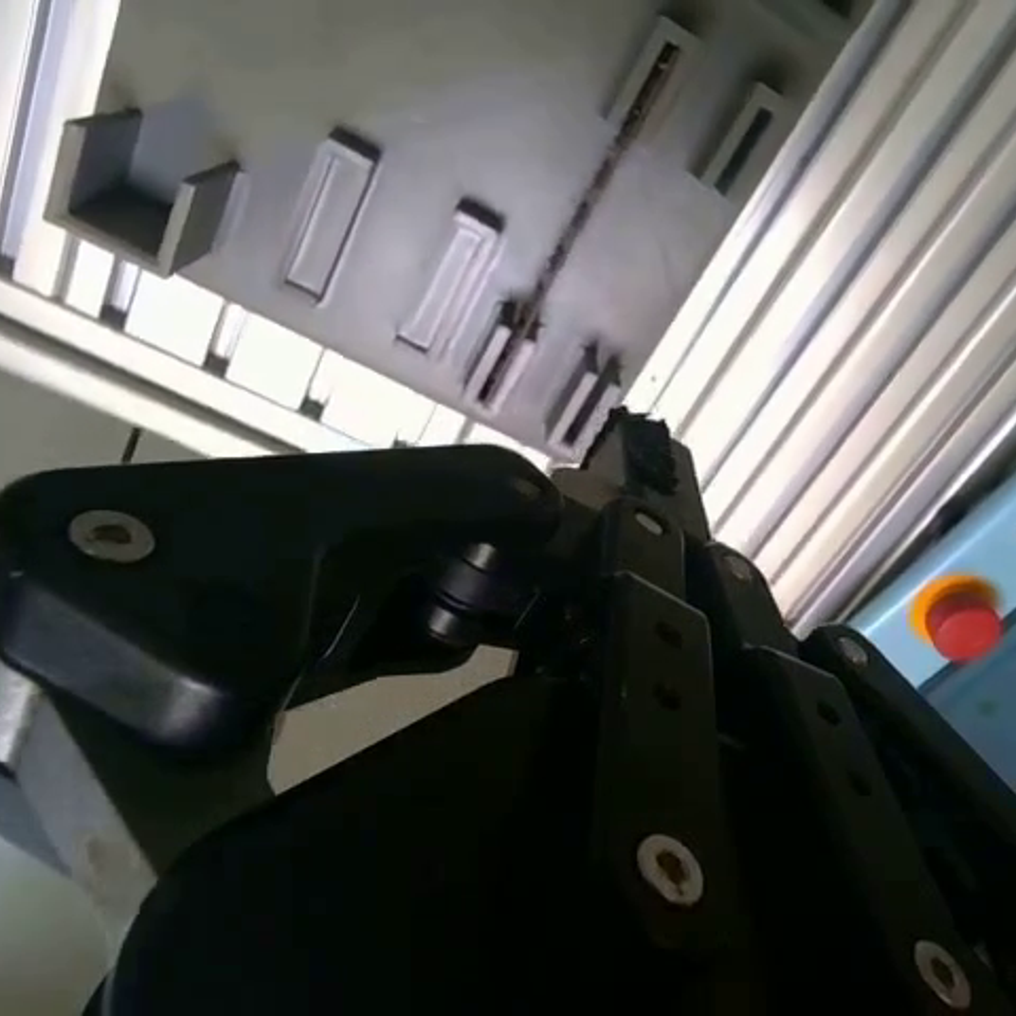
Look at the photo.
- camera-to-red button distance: 13.5 in
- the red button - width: 1.1 in
